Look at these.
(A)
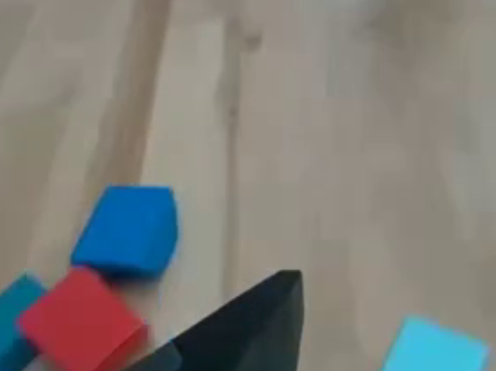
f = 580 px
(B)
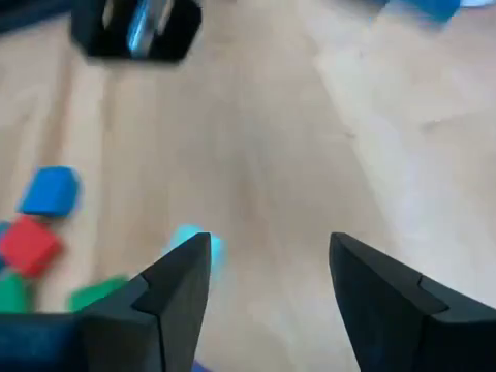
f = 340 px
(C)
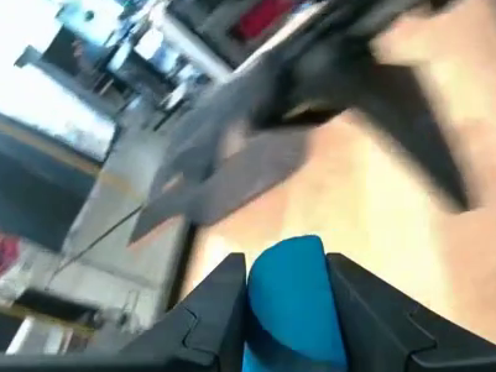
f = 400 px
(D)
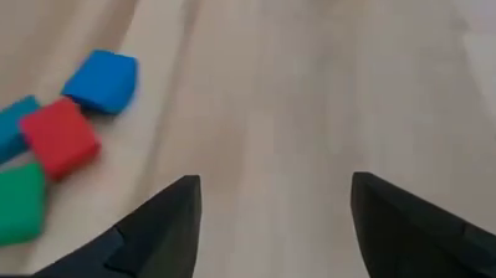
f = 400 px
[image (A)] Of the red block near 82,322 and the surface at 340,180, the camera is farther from the surface at 340,180.
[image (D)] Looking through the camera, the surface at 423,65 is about 10.5 inches away.
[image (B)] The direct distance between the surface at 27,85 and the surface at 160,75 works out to 6.2 inches.
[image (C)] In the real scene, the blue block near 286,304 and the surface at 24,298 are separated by 121.0 inches, point to point.
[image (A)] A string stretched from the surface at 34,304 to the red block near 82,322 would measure 0.8 inches.
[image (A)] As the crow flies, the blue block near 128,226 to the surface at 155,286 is 1.1 inches.
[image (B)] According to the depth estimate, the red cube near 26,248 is 8.7 inches from the camera.
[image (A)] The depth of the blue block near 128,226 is 9.6 inches.
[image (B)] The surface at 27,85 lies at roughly 13.8 inches from the camera.
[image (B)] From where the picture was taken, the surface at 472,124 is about 9.0 inches away.
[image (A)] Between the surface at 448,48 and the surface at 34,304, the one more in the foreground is the surface at 34,304.
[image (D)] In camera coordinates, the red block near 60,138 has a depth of 8.1 inches.
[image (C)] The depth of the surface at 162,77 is 156.7 inches.
